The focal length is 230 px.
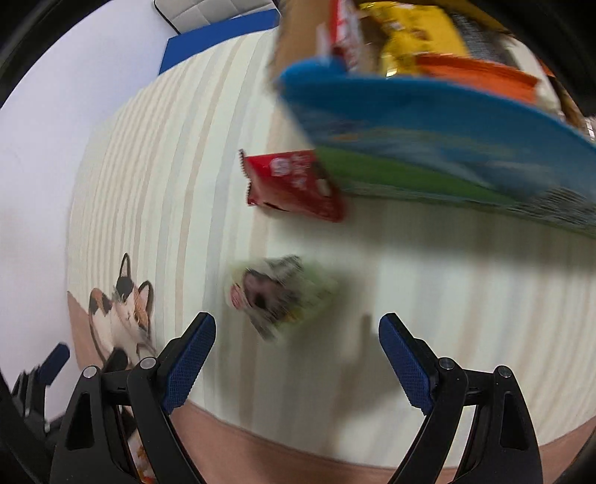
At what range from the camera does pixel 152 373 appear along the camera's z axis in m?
0.061

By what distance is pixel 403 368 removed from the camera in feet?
0.265

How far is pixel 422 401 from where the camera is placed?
62 millimetres

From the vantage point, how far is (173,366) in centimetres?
6.8

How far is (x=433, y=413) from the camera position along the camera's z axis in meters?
0.047

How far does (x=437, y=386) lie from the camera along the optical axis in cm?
6.1
